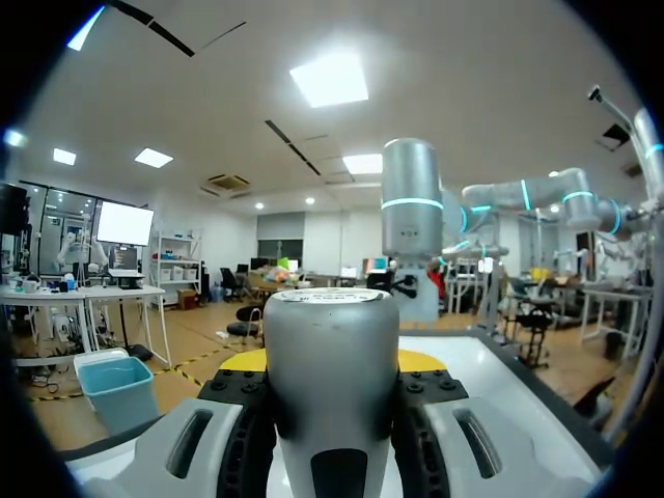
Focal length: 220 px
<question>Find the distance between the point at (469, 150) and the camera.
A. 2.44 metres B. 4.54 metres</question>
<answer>A</answer>
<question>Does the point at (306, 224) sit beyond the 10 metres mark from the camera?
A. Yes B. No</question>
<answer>B</answer>
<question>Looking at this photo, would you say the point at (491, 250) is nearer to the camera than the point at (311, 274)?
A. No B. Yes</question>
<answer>B</answer>
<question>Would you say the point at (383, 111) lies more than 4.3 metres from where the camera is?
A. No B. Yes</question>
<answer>A</answer>
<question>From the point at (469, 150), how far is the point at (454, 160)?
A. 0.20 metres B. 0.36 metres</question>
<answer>B</answer>
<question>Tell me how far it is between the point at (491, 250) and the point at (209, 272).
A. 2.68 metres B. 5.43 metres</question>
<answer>B</answer>
